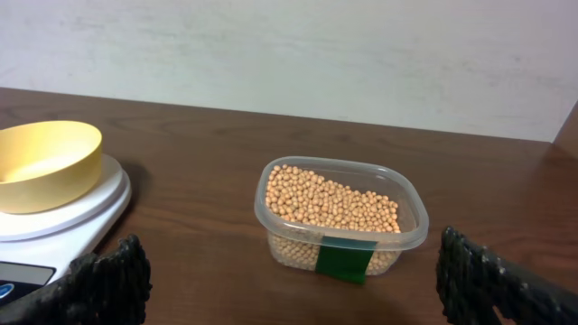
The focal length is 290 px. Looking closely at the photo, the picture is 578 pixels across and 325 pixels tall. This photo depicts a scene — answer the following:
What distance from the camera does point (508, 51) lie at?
1.808 feet

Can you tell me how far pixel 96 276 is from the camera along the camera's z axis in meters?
0.075

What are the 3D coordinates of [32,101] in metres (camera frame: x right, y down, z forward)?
(-0.508, -0.118, 0.579)

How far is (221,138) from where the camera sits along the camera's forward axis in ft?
1.670

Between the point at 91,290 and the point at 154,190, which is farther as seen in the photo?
the point at 154,190

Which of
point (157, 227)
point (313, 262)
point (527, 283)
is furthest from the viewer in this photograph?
point (157, 227)

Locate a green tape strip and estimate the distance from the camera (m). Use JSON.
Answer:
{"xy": [344, 260], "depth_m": 0.266}

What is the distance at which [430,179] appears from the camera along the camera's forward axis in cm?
44.9

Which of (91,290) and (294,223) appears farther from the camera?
(294,223)

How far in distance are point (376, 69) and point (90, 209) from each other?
1.710 ft

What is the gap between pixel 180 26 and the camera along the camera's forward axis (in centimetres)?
53.8

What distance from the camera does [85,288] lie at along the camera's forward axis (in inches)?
2.79

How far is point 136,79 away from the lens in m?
0.588

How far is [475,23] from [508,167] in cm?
26.7

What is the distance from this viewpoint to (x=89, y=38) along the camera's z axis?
0.549m

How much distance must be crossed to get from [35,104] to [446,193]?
0.755 meters

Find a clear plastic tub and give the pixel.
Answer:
[336,243]

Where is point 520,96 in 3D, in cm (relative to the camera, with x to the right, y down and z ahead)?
(48.1, -13.3, 59.4)

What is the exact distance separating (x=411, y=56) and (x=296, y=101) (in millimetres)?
237
